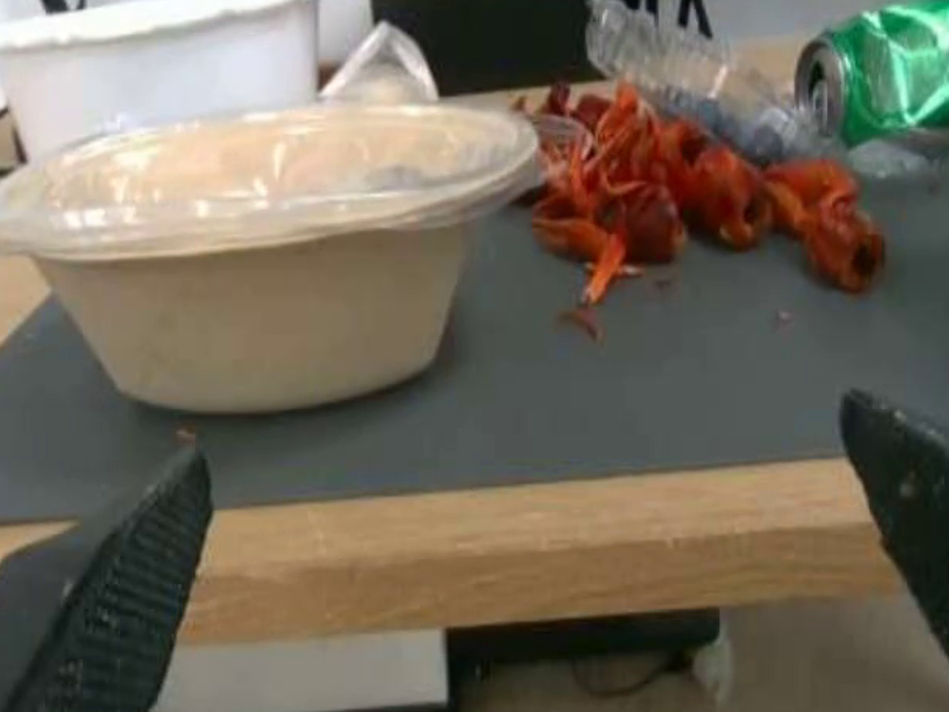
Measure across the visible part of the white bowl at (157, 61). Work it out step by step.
True size ≈ 19.0 cm
Edge pixels: (5, 92), (316, 30)
Apparent size = √((316 − 5)² + (92 − 30)²) = 317 px
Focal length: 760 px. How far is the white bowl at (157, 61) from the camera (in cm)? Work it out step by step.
Depth = focal length × true size ÷ apparent size = 760 × 19.0 ÷ 317 = 45.6 cm
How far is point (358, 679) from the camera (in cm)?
114.0
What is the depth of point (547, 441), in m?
0.261
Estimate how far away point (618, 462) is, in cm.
24.7
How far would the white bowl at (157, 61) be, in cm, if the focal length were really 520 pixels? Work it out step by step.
Depth = focal length × true size ÷ apparent size = 520 × 19.0 ÷ 317 = 31.2 cm
